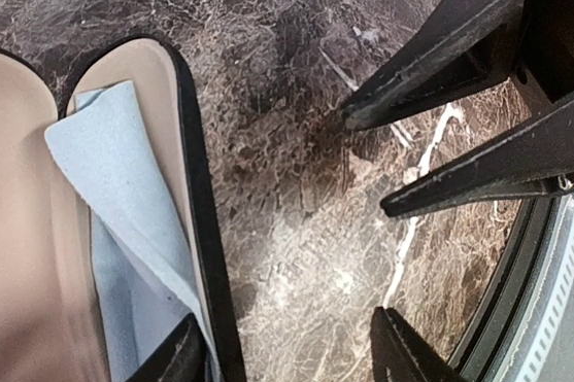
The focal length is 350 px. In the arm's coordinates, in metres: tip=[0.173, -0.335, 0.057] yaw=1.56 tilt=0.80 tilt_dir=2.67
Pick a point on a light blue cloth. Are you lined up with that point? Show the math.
Light blue cloth: at (99, 146)
Going straight down, the gripper lands at: (244, 302)
Gap right in the image ≈ -0.057 m
Gap up in the image ≈ 0.052 m
Image right, in the arm's axes = (cos(yaw), sin(yaw)) = (cos(1.56), sin(1.56)) = (0.011, 1.000)
Image up, in the arm's axes = (-sin(yaw), cos(yaw)) = (-1.000, 0.011)
Move = gap right × image right + gap up × image up = -0.057 × (0.011, 1.000) + 0.052 × (-1.000, 0.011) = (-0.053, -0.056) m
New position = tip + move = (0.173, -0.335) + (-0.053, -0.056) = (0.120, -0.391) m
Distance to move = √((-0.053)² + (-0.056)²) = 0.077 m
Lined up (within 0.02 m)? 0.077 ≥ 0.02, so no
